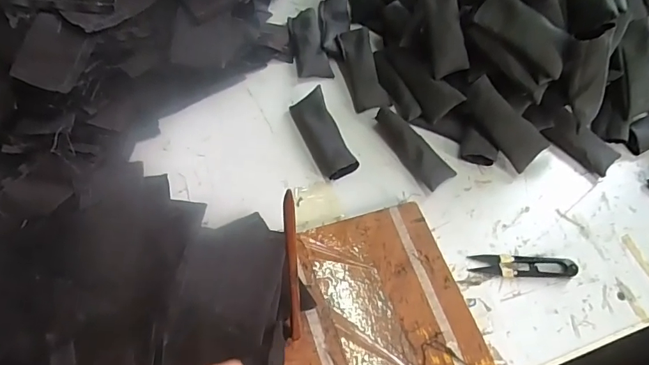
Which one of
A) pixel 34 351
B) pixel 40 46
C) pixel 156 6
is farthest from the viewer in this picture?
pixel 156 6

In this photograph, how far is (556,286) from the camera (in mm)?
435

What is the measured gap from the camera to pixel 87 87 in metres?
0.447

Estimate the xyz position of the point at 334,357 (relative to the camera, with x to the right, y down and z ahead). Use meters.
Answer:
(0.008, 0.144, 0.374)

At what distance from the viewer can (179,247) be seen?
1.336ft

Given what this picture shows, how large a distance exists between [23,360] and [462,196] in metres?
0.414

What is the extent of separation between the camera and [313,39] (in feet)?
1.801

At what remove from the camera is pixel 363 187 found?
476mm

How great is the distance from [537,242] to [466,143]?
125mm

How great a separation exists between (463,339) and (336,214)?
0.534 ft

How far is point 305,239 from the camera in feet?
1.399

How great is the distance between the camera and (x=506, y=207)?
475mm

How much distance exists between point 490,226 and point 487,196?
35 mm

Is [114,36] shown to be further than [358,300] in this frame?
Yes

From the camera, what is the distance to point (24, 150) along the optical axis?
1.434ft

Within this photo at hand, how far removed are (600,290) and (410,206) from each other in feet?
0.643

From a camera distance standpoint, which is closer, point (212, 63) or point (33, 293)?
point (33, 293)

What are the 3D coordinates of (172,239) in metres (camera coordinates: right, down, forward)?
(-0.138, 0.052, 0.412)

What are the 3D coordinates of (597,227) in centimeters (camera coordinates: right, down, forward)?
(28.2, 4.6, 46.9)

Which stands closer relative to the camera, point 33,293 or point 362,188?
point 33,293

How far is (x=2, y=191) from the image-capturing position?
0.426 m

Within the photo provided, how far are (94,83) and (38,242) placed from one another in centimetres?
16.0

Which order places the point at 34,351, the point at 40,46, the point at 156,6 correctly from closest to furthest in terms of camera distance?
the point at 34,351 → the point at 40,46 → the point at 156,6
